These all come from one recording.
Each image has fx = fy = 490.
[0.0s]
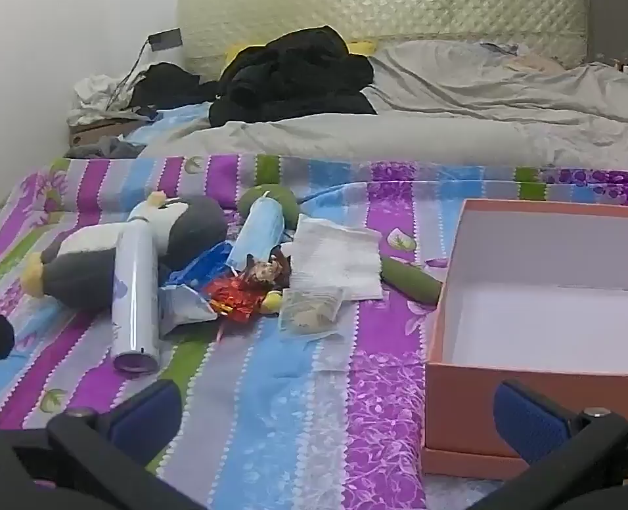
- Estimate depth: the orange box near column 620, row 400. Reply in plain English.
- Close to 277 millimeters.
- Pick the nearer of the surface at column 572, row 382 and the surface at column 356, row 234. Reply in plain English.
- The surface at column 572, row 382 is closest.
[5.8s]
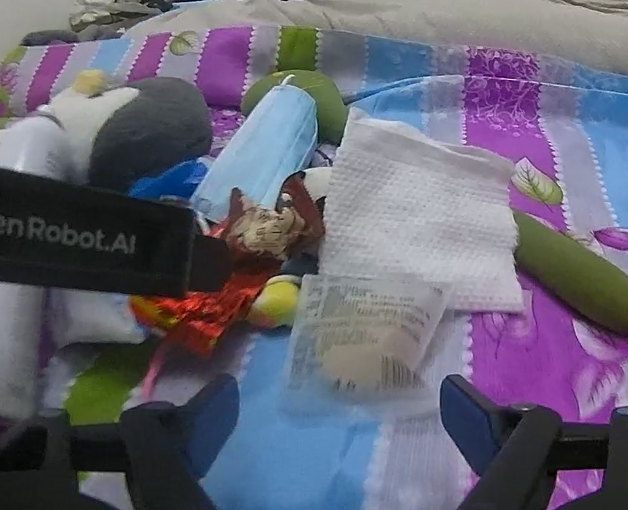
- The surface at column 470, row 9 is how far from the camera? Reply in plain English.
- It's roughly 501 millimeters from the lens.
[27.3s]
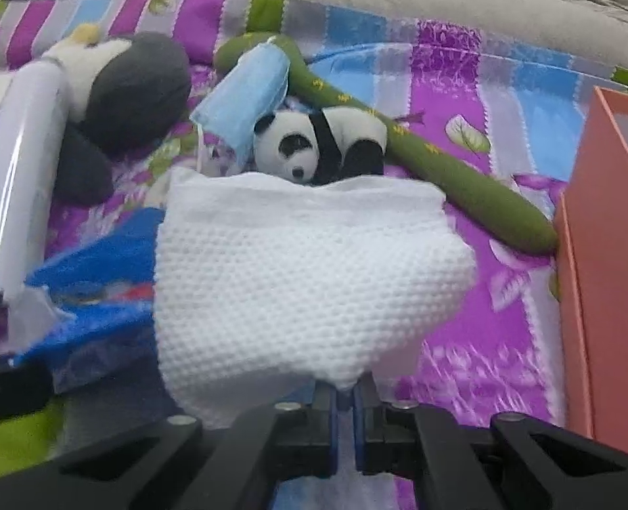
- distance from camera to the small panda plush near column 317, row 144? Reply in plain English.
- I'd estimate 355 millimeters.
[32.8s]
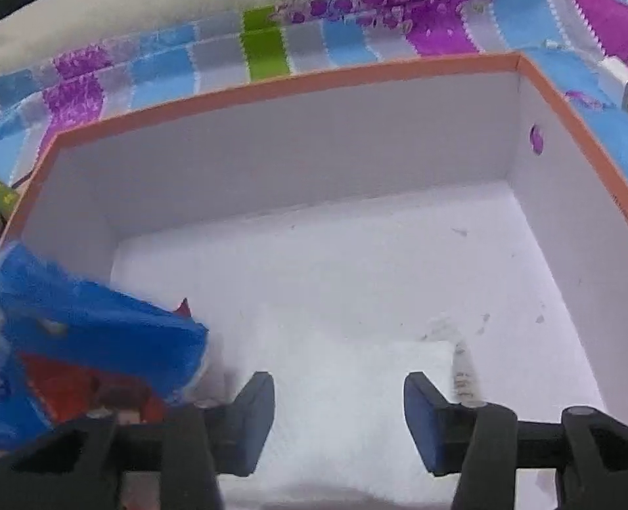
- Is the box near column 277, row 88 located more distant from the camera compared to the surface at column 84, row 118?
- No.
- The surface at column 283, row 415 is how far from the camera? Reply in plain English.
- Looks like 274 millimeters.
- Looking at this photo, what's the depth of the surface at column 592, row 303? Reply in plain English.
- Somewhere near 249 millimeters.
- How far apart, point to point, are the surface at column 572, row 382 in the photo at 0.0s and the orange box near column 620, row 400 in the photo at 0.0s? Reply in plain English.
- Estimated: 42 millimeters.
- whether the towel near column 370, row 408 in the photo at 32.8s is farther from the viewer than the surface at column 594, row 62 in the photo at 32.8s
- No.
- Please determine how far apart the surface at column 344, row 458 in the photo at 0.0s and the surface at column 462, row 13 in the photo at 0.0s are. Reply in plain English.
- About 1930 millimeters apart.
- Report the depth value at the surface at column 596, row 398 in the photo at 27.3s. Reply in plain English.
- It's roughly 183 millimeters from the lens.
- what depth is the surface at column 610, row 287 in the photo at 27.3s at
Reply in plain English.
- Looks like 194 millimeters.
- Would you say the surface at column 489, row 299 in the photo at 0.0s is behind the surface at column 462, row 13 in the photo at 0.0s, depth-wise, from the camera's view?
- No.
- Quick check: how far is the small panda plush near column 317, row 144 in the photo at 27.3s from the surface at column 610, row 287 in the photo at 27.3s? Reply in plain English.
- The distance is about 230 millimeters.
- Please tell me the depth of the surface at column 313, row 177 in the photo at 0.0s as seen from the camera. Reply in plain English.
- About 885 millimeters.
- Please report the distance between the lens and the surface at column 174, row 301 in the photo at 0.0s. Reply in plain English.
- Close to 575 millimeters.
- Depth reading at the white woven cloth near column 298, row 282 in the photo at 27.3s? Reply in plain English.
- Roughly 140 millimeters.
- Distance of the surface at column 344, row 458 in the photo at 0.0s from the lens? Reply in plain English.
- The surface at column 344, row 458 in the photo at 0.0s sits about 391 millimeters away.
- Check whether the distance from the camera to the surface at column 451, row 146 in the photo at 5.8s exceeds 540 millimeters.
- No.
